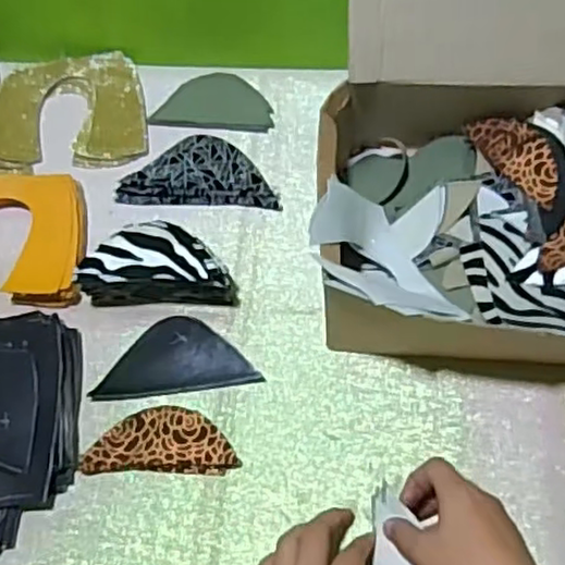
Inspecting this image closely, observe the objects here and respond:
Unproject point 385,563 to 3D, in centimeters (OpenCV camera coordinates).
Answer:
(7.0, 18.8, 49.9)

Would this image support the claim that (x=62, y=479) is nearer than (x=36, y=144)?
Yes

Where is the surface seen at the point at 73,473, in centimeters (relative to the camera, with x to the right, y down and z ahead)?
(-15.6, 14.2, 55.7)

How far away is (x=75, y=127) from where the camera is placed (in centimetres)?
70.9

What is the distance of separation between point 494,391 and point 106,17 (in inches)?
19.82

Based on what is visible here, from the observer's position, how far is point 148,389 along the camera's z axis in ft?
1.931

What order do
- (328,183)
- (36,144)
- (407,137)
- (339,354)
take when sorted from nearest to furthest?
(328,183)
(339,354)
(407,137)
(36,144)

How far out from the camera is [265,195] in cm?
65.4

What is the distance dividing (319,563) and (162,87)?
0.473 m

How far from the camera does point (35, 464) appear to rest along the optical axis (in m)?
0.545

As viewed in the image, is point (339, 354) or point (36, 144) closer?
point (339, 354)

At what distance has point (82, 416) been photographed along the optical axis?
58.1cm

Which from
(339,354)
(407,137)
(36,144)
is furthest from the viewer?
(36,144)

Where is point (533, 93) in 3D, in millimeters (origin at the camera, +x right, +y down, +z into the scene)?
(202, -152, 581)

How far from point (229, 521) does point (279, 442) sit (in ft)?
0.221

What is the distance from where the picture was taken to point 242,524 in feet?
1.760

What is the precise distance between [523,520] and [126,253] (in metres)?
0.354

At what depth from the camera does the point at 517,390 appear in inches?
22.32

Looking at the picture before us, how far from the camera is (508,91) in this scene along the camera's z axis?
592 mm

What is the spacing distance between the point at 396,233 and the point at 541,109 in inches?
6.11

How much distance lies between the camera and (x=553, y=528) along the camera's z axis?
1.694ft

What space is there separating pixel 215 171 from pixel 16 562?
354mm

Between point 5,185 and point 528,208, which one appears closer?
point 528,208
